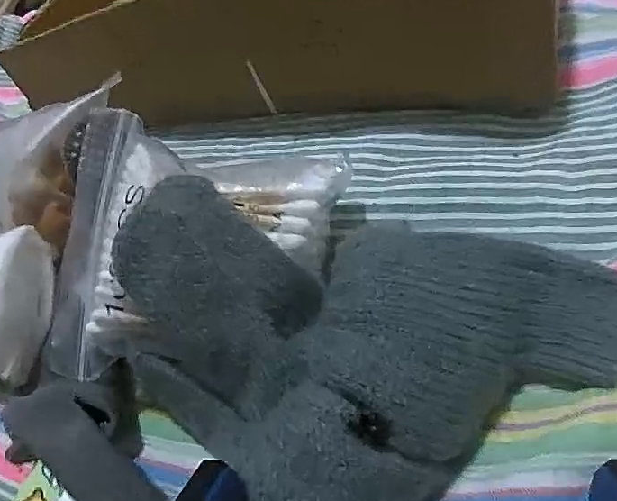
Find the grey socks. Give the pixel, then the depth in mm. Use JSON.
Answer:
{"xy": [352, 358], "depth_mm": 120}

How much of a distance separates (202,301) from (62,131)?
11.1cm

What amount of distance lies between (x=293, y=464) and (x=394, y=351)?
3.4cm

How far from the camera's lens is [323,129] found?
0.681ft

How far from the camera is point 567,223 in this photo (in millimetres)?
151

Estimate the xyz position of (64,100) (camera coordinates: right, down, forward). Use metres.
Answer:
(-0.123, -0.075, 0.250)

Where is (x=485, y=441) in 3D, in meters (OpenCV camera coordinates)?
(0.042, 0.045, 0.121)

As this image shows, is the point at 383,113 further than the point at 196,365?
Yes

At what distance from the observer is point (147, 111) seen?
24.1cm

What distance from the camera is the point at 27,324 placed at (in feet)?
0.558

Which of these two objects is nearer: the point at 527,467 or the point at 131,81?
the point at 527,467

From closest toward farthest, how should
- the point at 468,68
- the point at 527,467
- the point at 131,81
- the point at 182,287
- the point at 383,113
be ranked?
the point at 527,467 < the point at 182,287 < the point at 468,68 < the point at 383,113 < the point at 131,81

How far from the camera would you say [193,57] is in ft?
0.681

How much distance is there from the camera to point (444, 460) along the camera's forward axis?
0.117 m

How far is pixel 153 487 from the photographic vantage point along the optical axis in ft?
0.510

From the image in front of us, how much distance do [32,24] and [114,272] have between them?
19.7 centimetres

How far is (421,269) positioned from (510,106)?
0.298 feet

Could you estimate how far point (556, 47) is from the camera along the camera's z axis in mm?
159

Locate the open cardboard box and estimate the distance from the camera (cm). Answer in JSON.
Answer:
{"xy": [334, 6], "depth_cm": 17.1}
